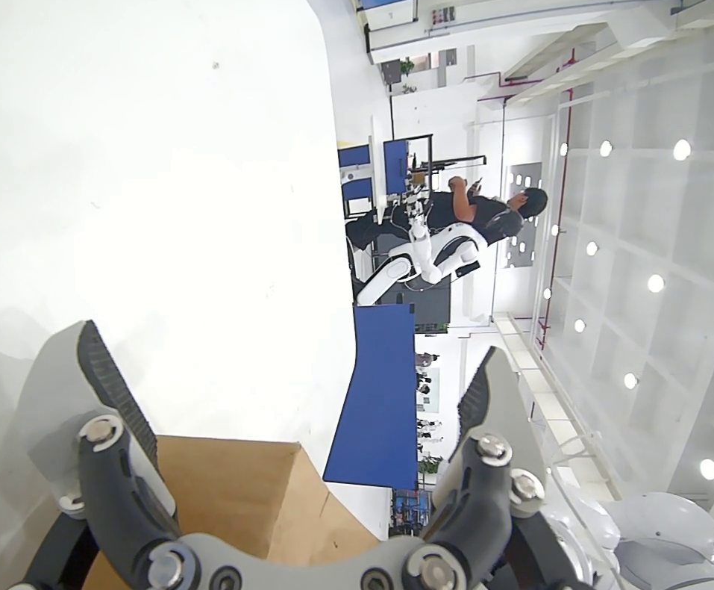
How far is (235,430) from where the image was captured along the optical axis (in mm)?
235

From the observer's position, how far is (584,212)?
20.773 ft

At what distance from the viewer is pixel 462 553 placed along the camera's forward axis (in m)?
0.063

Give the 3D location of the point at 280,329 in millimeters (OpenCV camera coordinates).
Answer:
(-73, 33, 335)

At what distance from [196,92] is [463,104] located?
7.276m

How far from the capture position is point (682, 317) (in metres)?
4.629

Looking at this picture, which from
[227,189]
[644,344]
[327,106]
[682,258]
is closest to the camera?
[227,189]

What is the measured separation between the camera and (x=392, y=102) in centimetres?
666.2

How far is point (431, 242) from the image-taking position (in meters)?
2.533

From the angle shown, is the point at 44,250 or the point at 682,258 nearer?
the point at 44,250

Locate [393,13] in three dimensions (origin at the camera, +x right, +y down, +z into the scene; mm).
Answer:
(487, -3819, 5228)

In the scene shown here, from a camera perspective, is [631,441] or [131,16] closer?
[131,16]

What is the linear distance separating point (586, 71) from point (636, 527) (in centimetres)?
670.2

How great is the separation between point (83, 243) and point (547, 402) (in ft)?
25.382

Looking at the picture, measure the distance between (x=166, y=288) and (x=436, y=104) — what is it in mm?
7314

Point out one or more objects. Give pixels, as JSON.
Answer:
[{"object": "carton", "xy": [240, 497]}]

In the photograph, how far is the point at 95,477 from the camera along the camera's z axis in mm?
61

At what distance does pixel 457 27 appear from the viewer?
5.107 metres
